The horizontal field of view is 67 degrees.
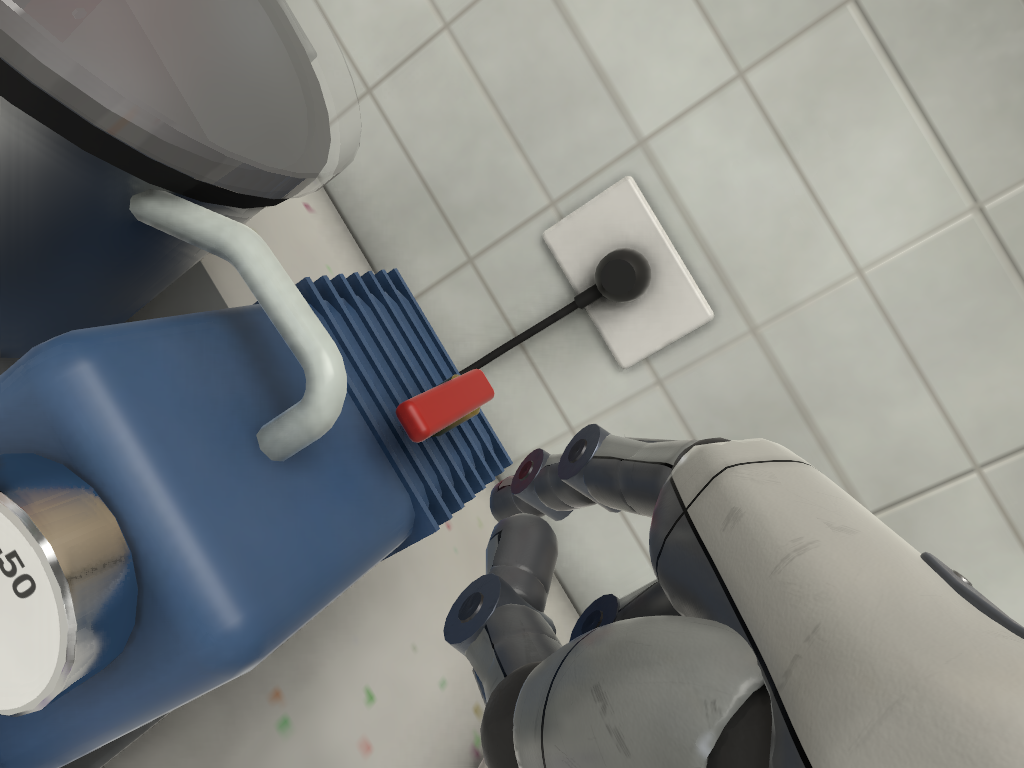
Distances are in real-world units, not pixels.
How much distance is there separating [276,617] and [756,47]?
18.23 inches

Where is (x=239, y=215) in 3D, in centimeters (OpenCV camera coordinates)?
(-10.2, -6.3, 29.2)

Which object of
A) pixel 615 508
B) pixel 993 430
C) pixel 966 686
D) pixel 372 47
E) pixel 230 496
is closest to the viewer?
pixel 966 686

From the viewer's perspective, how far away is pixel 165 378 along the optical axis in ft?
0.679

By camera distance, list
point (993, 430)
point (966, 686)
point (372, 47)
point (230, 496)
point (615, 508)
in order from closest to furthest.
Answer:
point (966, 686) → point (615, 508) → point (230, 496) → point (993, 430) → point (372, 47)

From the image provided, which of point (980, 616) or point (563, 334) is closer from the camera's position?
point (980, 616)

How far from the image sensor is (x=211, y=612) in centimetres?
18.8

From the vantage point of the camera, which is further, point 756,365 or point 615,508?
point 756,365

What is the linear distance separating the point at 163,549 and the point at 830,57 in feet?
1.578

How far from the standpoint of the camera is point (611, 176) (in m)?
0.544

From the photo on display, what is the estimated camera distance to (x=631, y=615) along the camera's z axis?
0.538 feet

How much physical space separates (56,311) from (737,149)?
0.412 m

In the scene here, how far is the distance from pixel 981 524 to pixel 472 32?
48.3 cm

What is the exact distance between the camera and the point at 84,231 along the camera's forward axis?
25.2 cm

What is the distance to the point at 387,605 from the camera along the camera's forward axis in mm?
428

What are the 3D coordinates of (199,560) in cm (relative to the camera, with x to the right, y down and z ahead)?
(-7.6, 4.3, 19.0)

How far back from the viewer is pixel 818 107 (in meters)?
0.496

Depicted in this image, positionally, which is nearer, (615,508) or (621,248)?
(615,508)

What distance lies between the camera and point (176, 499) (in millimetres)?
192

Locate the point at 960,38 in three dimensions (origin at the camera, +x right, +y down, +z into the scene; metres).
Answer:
(0.268, -0.207, 0.465)

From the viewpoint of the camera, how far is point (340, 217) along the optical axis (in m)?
0.615

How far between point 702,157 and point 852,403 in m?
0.193

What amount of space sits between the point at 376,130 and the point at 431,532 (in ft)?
1.338
